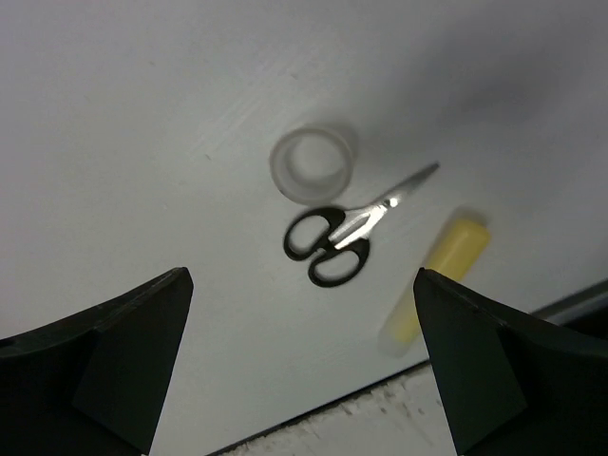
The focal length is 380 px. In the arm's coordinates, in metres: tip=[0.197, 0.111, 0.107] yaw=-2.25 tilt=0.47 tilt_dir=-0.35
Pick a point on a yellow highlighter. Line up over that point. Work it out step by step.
Yellow highlighter: pixel (465, 237)
Where the gripper would land: (330, 191)
Gap right in the picture ≈ 0.086 m
Gap up in the picture ≈ -0.023 m
Picture right, in the arm's axes = (cos(yaw), sin(yaw)) = (cos(-2.25), sin(-2.25)) = (-0.628, -0.778)
Picture up, in the arm's axes = (-sin(yaw), cos(yaw)) = (0.778, -0.628)
Move = gap right × picture right + gap up × picture up = 0.086 × (-0.628, -0.778) + (-0.023) × (0.778, -0.628) = (-0.072, -0.052) m
New position = tip + move = (0.197, 0.111) + (-0.072, -0.052) = (0.125, 0.059) m
Distance to move = √((-0.072)² + (-0.052)²) = 0.089 m
Lined up to begin with (within 0.02 m)? 0.089 ≥ 0.02, so no
